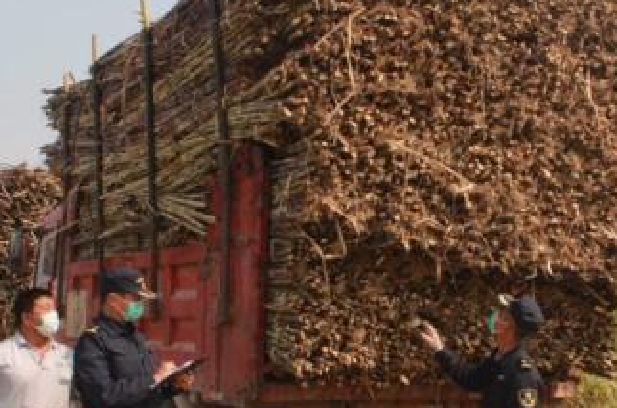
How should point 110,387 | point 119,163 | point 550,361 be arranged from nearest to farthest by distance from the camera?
point 110,387 < point 550,361 < point 119,163

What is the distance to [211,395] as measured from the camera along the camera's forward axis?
6488 millimetres

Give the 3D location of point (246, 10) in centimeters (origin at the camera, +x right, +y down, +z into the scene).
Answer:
(-33, -105, 619)

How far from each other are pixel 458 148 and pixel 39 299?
238 cm

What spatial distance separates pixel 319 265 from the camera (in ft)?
19.4

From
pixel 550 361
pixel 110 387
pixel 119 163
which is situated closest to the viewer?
pixel 110 387

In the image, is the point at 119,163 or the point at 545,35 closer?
the point at 545,35

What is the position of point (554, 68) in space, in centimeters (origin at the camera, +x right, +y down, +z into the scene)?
(145, -80, 652)

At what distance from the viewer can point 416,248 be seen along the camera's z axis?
5933 mm

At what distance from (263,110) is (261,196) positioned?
0.49 meters

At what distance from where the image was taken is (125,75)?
825 cm

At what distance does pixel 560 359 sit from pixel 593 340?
0.28m

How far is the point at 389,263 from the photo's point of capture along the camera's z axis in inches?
239

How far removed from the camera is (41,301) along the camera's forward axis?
5843 mm

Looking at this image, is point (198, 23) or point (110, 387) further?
point (198, 23)

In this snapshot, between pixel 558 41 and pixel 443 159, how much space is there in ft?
3.82

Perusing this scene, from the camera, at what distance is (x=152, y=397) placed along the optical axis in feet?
17.3

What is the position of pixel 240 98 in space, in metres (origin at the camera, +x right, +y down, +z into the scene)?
(-0.37, -0.58, 6.27)

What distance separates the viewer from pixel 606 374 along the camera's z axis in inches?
263

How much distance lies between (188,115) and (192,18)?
62 centimetres

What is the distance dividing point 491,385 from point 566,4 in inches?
96.6

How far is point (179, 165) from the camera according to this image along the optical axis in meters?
7.14
